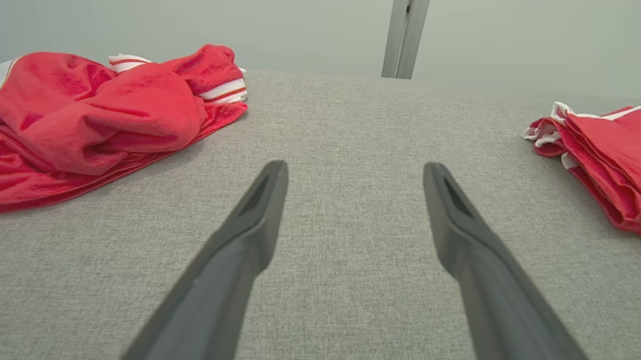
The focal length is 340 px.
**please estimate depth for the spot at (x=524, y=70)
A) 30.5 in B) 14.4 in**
A

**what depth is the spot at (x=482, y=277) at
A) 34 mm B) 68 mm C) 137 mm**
B

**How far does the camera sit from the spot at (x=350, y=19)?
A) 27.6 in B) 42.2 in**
A

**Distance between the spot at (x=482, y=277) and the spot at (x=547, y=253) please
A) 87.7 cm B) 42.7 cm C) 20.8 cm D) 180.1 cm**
C

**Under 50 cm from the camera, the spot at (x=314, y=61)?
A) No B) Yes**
A

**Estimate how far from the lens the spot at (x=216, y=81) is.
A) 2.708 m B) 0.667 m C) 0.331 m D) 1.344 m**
C

